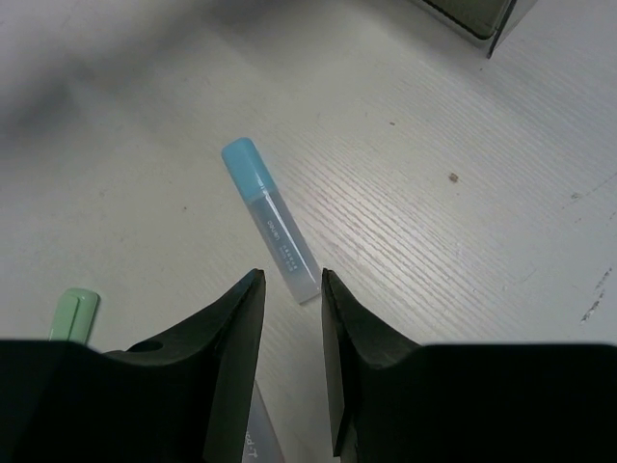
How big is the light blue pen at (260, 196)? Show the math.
True size ≈ 11.8 cm
Edge pixels: (232, 141), (313, 297)
Size in the image = √((313 − 232)² + (297 − 141)²) = 176 px
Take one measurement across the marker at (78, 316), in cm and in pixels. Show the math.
True size ≈ 2.6 cm
Edge pixels: (55, 310), (93, 321)
Size in the image = √((93 − 55)² + (321 − 310)²) = 40 px
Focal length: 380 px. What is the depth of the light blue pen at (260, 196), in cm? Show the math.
Depth = focal length × true size / size in the image = 380 × 11.8 / 176 = 25.5 cm
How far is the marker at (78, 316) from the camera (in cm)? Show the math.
Depth = focal length × true size / size in the image = 380 × 2.6 / 40 = 24.7 cm
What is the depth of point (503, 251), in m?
0.233
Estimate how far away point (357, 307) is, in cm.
10.6
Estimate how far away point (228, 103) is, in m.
0.282
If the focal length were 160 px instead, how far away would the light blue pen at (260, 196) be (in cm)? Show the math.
Depth = focal length × true size / size in the image = 160 × 11.8 / 176 = 10.7 cm
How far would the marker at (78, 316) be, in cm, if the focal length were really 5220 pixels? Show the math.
Depth = focal length × true size / size in the image = 5220 × 2.6 / 40 = 339.3 cm
